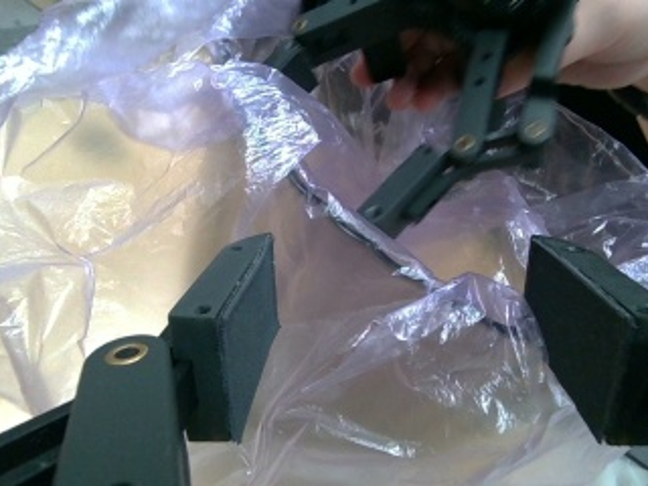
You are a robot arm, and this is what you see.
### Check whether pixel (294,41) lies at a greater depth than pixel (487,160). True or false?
true

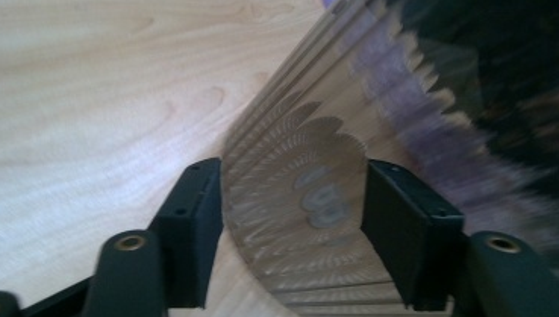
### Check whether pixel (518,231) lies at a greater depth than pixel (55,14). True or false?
false

